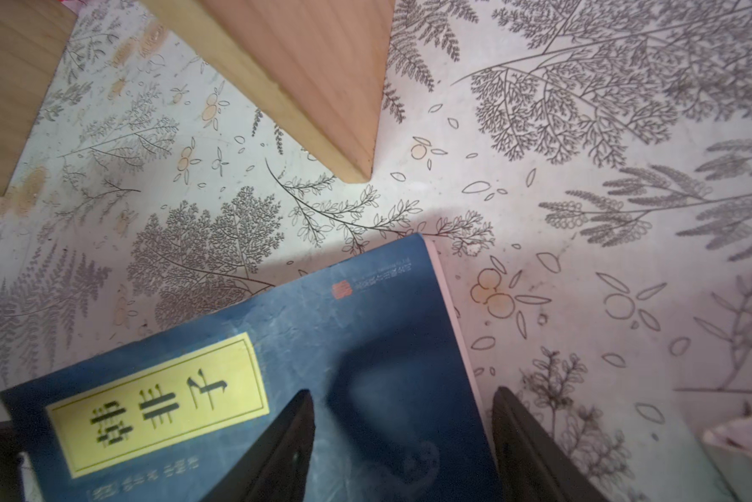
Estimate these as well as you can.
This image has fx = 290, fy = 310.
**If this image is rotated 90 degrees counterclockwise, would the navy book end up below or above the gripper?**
below

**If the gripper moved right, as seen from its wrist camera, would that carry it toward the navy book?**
no

